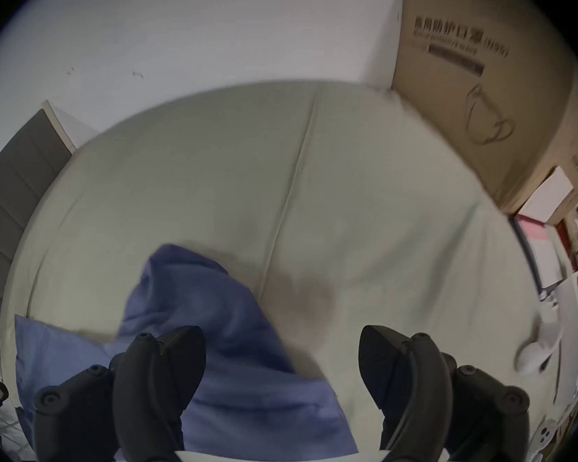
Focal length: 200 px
Estimate the camera's range to the point at <400, 108>. Answer in inches. Answer: Approximately 16.0 in.
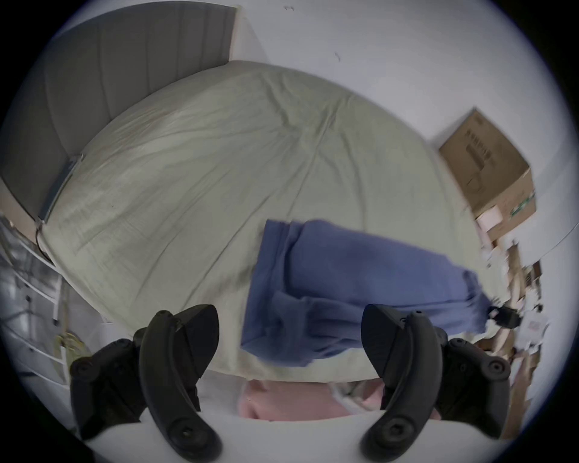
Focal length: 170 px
Estimate the camera's range to the point at <177, 198>. Answer in inches. Answer: Approximately 7.0 in.
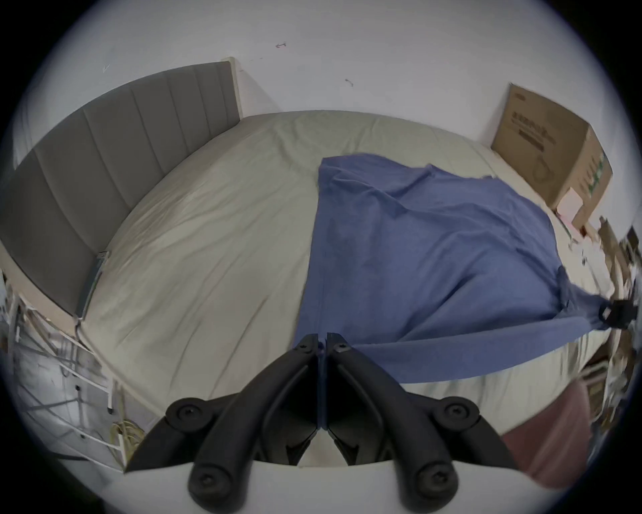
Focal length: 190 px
Estimate the camera's range to the point at <157, 198>. Answer in inches. Answer: Approximately 13.4 in.
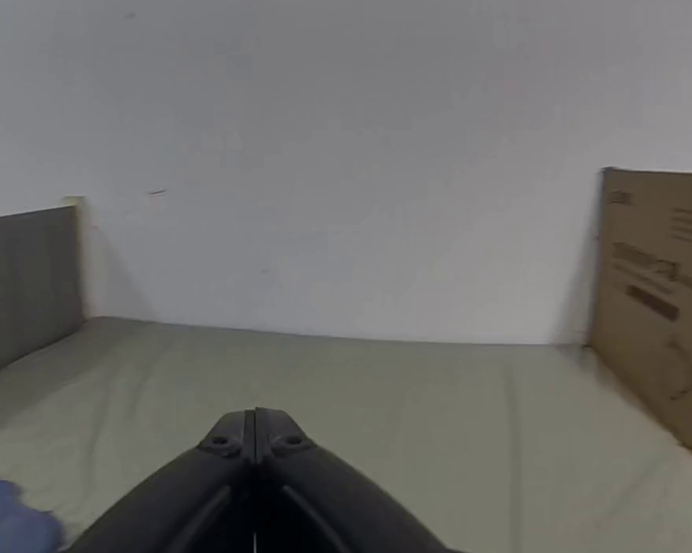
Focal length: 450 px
Estimate the camera's range to the point at <323, 321>. Answer in inches. Answer: Approximately 48.6 in.
